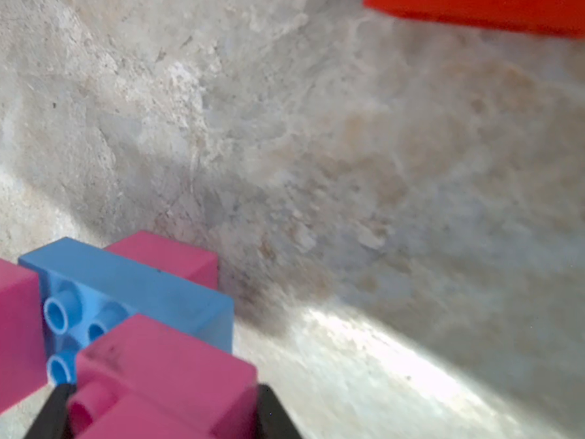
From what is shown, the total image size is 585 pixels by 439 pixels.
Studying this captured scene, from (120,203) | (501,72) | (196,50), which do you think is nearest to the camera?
(501,72)

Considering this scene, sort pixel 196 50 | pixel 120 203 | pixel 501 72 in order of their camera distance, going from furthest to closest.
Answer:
pixel 120 203
pixel 196 50
pixel 501 72

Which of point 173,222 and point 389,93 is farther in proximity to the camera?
point 173,222

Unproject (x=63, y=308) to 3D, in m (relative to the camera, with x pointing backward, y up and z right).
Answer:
(-0.105, -0.022, -0.058)

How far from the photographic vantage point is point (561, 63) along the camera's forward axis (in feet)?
0.312

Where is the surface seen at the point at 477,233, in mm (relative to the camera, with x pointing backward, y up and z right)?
(-109, -2, 37)

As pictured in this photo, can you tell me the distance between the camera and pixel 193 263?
12.8cm

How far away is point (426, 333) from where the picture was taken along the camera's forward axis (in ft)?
0.391

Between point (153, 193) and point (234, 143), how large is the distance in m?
0.035

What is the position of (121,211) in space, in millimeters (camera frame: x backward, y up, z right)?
(-145, 2, -60)

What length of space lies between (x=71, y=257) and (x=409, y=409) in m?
0.095

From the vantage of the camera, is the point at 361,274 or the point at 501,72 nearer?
the point at 501,72

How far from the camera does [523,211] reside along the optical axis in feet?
0.343

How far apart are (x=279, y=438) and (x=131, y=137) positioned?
0.094 meters

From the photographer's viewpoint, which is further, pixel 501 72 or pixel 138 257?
pixel 138 257

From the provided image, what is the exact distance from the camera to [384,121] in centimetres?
10.8

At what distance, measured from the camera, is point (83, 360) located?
8.3 cm

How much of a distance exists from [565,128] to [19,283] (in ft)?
0.406

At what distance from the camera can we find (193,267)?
0.126 m

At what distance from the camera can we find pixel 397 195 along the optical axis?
112 mm

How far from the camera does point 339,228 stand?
0.119 meters

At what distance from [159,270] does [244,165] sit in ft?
0.118
